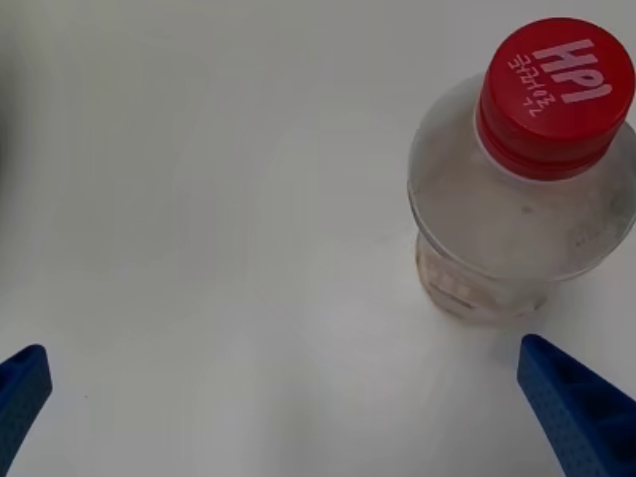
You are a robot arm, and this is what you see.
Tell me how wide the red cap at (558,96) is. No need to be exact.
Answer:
roughly 3 cm
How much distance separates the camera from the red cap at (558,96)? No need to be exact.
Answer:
roughly 13 cm
